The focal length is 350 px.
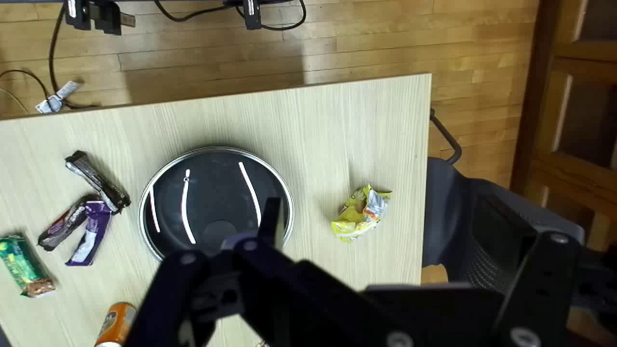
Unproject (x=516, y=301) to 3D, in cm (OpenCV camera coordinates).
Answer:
(4.6, 3.0, 7.9)

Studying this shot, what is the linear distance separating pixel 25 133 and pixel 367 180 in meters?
0.625

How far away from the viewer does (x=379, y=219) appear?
711 millimetres

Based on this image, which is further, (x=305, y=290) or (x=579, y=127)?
(x=579, y=127)

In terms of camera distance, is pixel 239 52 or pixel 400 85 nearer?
pixel 400 85

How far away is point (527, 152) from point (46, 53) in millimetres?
1982

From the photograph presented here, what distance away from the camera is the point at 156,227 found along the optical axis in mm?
664

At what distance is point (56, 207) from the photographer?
25.00 inches

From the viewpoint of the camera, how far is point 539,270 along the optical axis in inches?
3.58

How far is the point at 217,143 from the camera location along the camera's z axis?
25.98 inches

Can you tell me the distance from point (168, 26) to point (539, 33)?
1.509 meters

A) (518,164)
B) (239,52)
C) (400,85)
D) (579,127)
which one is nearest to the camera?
(400,85)

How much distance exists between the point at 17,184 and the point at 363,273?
2.353ft

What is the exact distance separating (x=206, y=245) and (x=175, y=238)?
64 millimetres

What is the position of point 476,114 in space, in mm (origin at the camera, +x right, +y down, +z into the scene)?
(756, -251, 1617)

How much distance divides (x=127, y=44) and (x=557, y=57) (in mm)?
1670

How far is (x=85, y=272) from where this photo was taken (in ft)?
2.272

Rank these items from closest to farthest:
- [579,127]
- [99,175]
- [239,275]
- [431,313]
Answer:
[431,313]
[239,275]
[99,175]
[579,127]

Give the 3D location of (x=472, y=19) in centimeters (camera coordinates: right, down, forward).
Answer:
(65.9, -61.6, 144.6)

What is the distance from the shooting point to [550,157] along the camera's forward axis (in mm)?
1542

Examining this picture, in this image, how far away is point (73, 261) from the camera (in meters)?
0.649

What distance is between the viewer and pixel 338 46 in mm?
1365

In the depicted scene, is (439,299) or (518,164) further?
(518,164)
